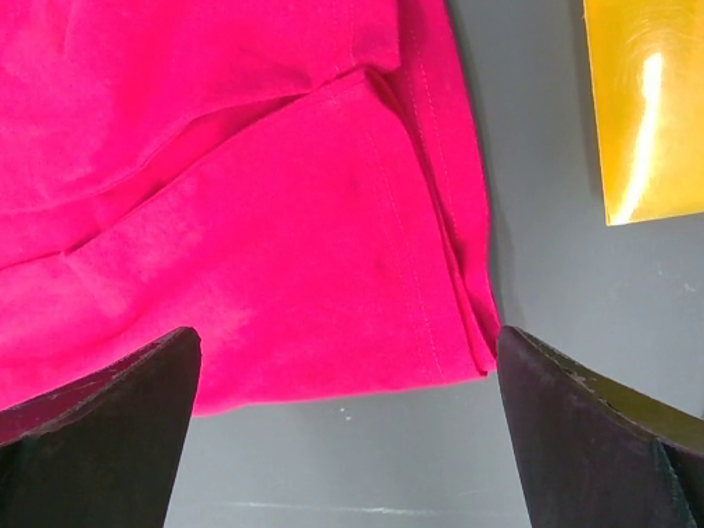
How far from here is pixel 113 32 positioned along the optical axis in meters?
0.20

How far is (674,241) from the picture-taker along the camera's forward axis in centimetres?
18.5

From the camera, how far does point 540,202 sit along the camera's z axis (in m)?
0.20

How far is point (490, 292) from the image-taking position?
21.0cm

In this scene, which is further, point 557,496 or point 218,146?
point 218,146

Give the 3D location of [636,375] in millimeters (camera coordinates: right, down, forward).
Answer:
(109, 43, 206)

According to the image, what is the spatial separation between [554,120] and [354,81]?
70mm

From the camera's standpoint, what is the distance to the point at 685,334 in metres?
0.19

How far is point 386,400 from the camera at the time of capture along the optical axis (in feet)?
0.82

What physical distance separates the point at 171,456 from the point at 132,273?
0.524 feet

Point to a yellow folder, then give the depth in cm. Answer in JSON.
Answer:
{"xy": [694, 66], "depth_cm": 15.5}

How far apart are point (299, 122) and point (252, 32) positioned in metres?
0.04

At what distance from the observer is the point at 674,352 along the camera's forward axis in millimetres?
198

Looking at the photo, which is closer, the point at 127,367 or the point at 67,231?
the point at 127,367

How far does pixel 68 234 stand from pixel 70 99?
76mm

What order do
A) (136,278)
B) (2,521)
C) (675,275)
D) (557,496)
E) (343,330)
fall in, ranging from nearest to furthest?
(2,521), (557,496), (675,275), (343,330), (136,278)

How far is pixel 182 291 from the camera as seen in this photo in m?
0.27

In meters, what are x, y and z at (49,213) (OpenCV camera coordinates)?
(-0.155, -0.026, 0.279)
